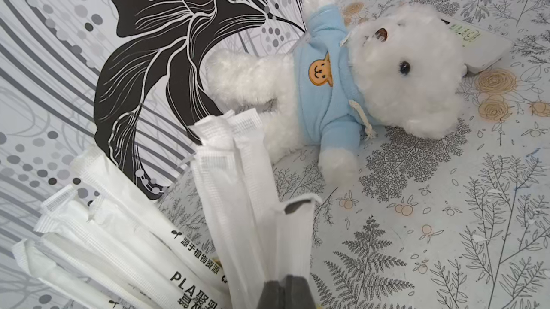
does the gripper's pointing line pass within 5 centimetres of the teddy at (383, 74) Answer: No
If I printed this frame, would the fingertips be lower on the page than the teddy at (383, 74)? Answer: Yes.
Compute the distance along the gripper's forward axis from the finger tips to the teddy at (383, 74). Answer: I'd say 0.220 metres.
